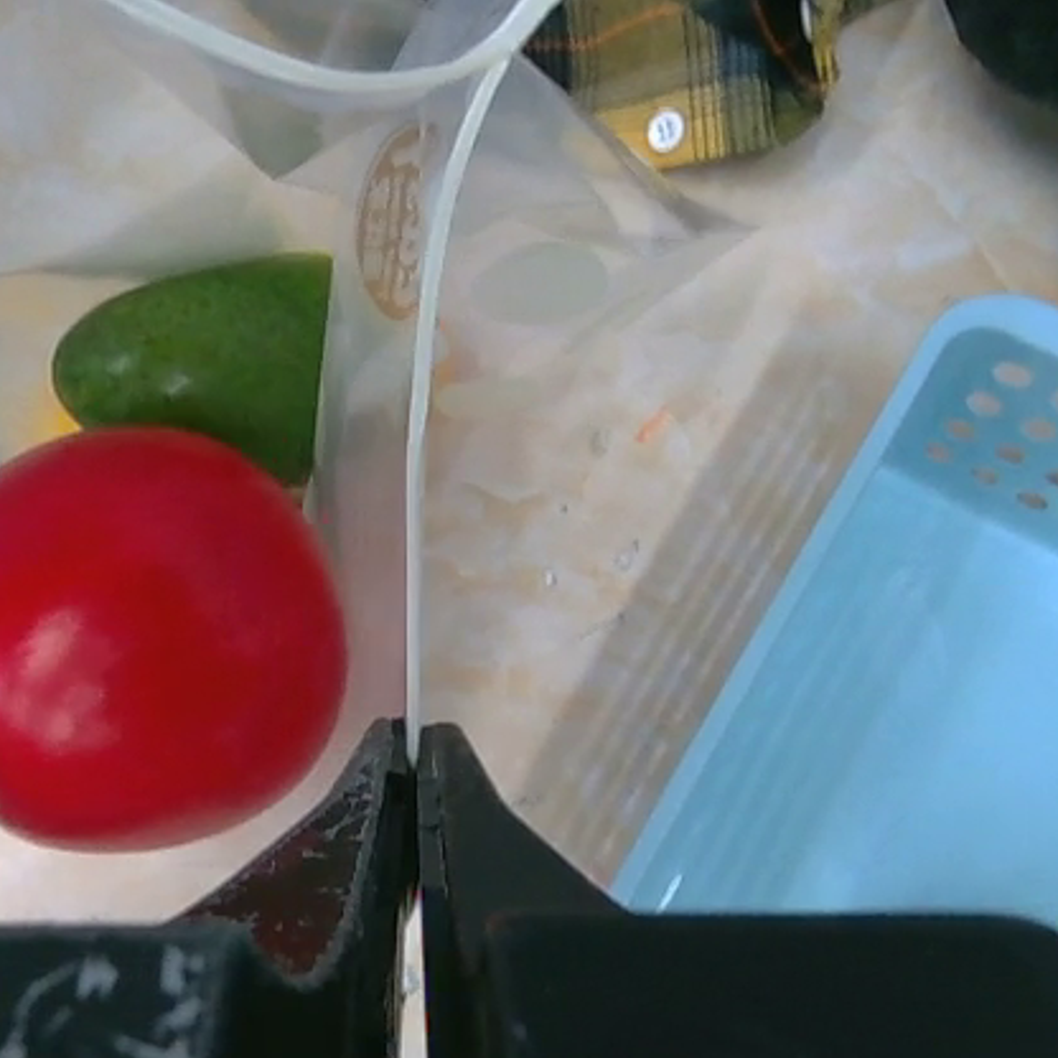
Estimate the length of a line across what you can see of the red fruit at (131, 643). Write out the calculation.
True size ≈ 7.7 cm
Opposite edges: (58, 441), (202, 836)
Size in pixels = sqrt((202 - 58)^2 + (836 - 441)^2) = 420 px
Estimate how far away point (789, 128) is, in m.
0.311
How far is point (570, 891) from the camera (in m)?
0.086
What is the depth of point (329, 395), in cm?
23.9
